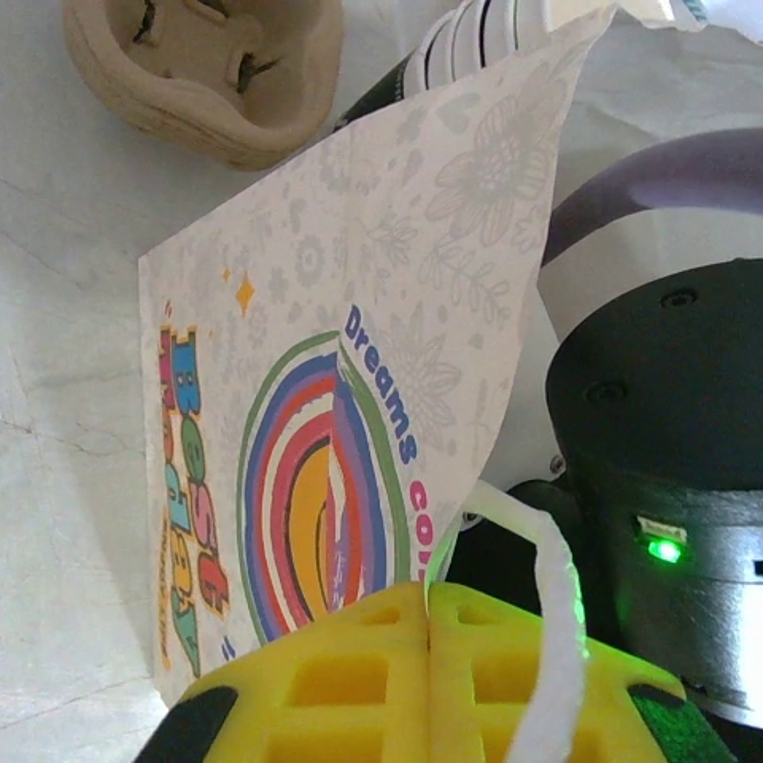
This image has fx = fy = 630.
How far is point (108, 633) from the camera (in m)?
0.29
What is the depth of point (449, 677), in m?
0.07
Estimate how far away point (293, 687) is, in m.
0.07
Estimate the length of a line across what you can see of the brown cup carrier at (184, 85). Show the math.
True size ≈ 9.9 cm
Opposite edges: (88, 85), (334, 85)
Size in the image = 334 - 88 = 246 px
